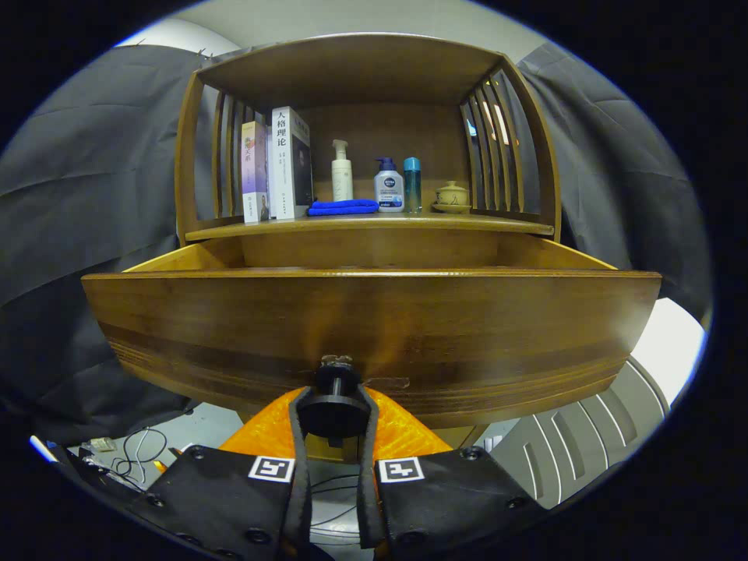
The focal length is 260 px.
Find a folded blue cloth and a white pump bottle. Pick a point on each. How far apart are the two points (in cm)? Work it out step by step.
Folded blue cloth: pixel (343, 206), depth ≈ 45.3 cm
White pump bottle: pixel (341, 171), depth ≈ 47.8 cm
Gap across the image ≈ 10.7 cm
Depth gap = 47.8 − 45.3 = 2.5 cm
Total distance = √(gap across the image² + depth gap²) = √(10.7² + 2.5²) = 11.0 cm
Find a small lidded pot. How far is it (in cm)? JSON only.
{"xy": [450, 196], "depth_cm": 46.7}
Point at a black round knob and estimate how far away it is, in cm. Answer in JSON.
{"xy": [335, 404], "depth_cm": 10.6}
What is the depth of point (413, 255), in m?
0.403
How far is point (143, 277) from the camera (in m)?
0.131
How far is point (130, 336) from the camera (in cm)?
15.8
